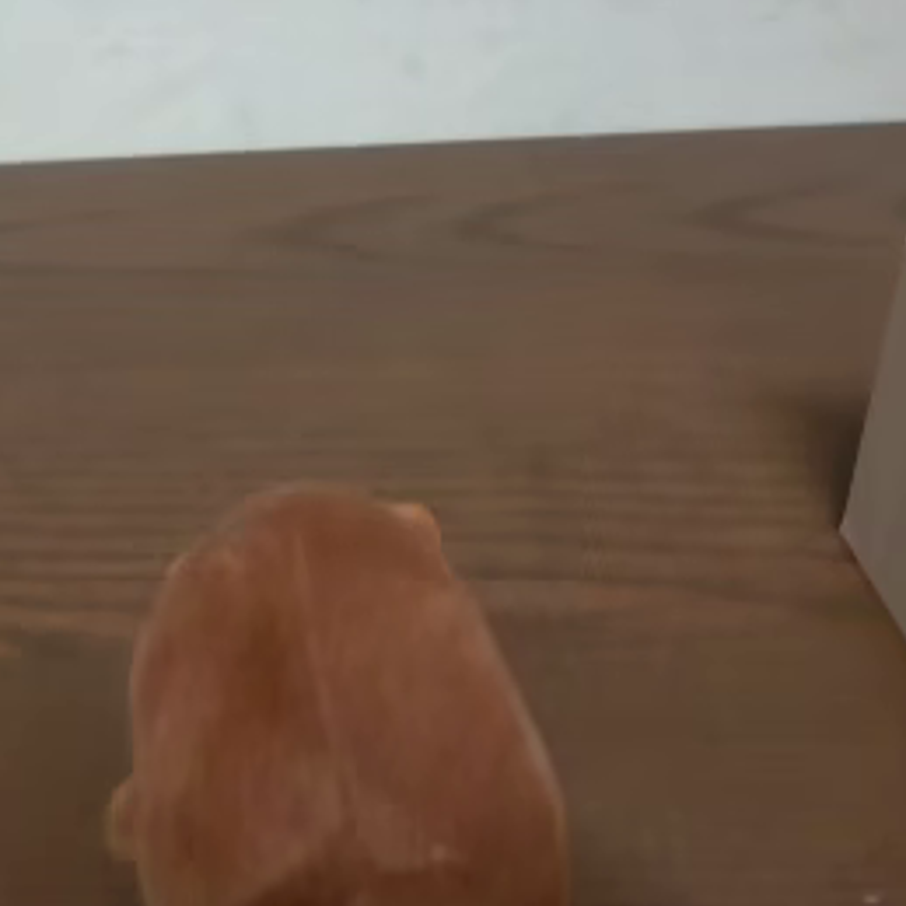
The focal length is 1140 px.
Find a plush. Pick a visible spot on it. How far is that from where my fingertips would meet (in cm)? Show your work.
Where the fingertips would meet: at (355, 719), depth ≈ 9.5 cm
Plush: at (337, 809), depth ≈ 20.2 cm
Forward = object depth - fingertip depth = 20.2 - 9.5 = 10.7 cm
Right of the fingertips ≈ -0.4 cm
Down from the fingertips ≈ 5.4 cm
Total distance = √(forward² + right² + down²) = √(10.7² + (-0.4)² + 5.4²) = 12.0 cm
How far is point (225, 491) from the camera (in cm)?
37.7
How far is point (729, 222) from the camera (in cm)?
52.2
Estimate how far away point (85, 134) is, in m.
0.61
